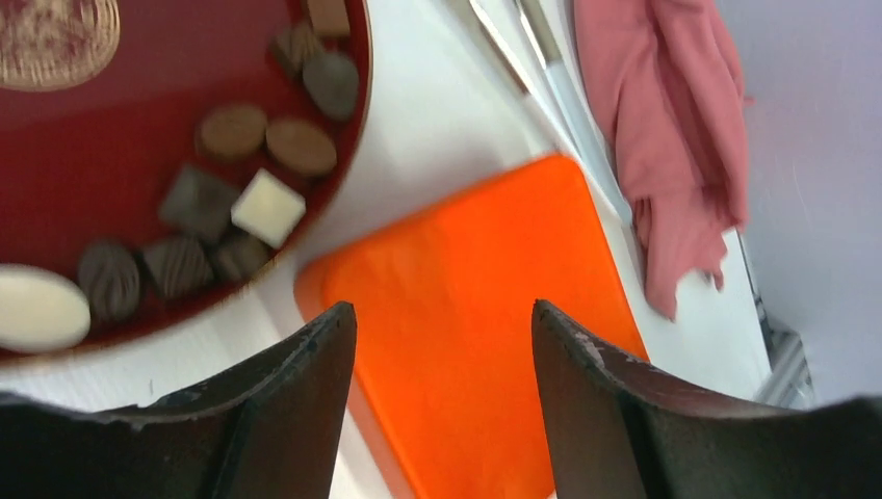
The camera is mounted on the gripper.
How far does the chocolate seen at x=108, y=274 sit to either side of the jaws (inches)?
5.7in to the left.
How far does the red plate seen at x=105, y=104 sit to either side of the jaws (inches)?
6.0in to the left.
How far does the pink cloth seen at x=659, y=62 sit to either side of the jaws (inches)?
6.9in to the right.
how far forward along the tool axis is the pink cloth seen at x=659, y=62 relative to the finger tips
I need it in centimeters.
About 26.4cm.
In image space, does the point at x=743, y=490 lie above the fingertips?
No.
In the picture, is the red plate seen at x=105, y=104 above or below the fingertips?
Above.
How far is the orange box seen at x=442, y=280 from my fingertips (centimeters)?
About 7.9cm.
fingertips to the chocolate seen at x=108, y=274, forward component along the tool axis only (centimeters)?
About 3.5cm.
